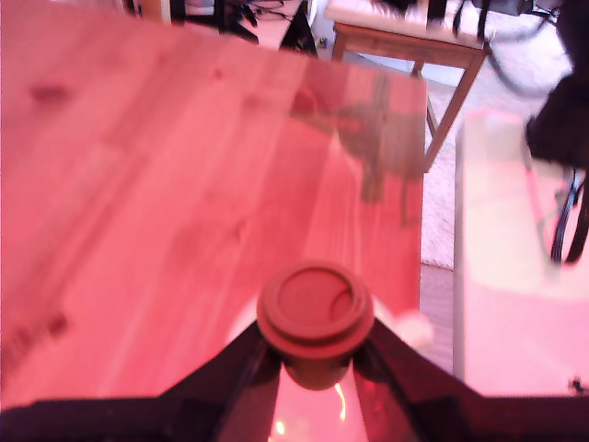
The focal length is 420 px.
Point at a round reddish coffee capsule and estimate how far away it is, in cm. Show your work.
Location: (316, 312)
Edge pixels: (285, 270), (349, 361)
Size in pixels = sqrt((349 - 285)^2 + (361 - 270)^2) = 111 px
Real size: about 2.7 cm
Distance = focal length * real size / size in pixels = 420 * 2.7 / 111 = 10.2 cm
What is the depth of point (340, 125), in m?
0.392
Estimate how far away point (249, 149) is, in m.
0.360
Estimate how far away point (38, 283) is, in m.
0.265
